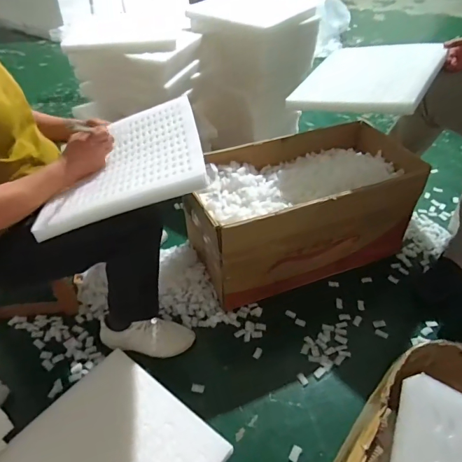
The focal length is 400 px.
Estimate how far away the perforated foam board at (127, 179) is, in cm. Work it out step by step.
Edges: (31, 229), (206, 170)
Actual size ≈ 38.9 cm
Size in pixels = sqrt((206 - 31)^2 + (229 - 170)^2) = 185 px
Depth = focal length * actual size / size in pixels = 400 * 38.9 / 185 = 84.1 cm
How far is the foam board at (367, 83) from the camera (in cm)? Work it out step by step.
Edges: (286, 105), (446, 50)
Actual size ≈ 48.0 cm
Size in pixels = sqrt((446 - 286)^2 + (105 - 50)^2) = 169 px
Depth = focal length * actual size / size in pixels = 400 * 48.0 / 169 = 113.6 cm
